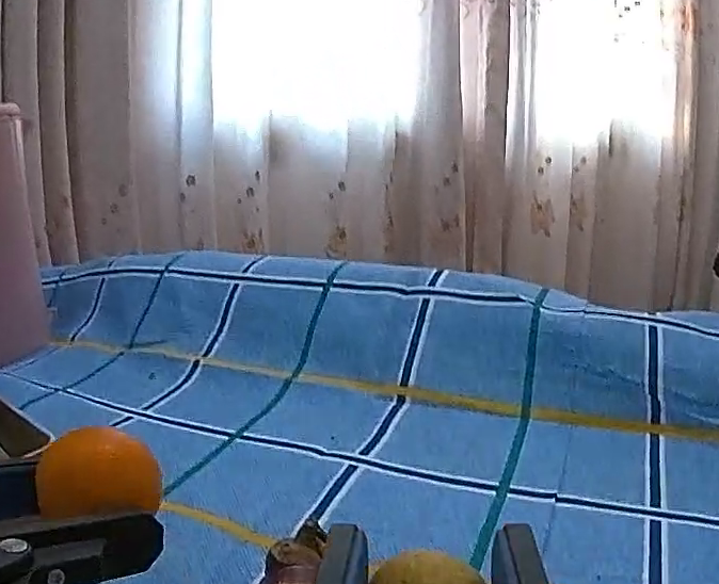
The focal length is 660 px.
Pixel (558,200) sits 1769 millimetres from the camera.
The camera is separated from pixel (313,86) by 1323 millimetres.
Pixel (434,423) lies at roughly 372 millimetres from the camera.
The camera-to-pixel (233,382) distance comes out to 437 millimetres.
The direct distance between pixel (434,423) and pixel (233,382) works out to 146 millimetres.
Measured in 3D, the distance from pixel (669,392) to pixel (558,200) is 1504 millimetres.
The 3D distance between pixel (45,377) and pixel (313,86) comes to 1006 millimetres.
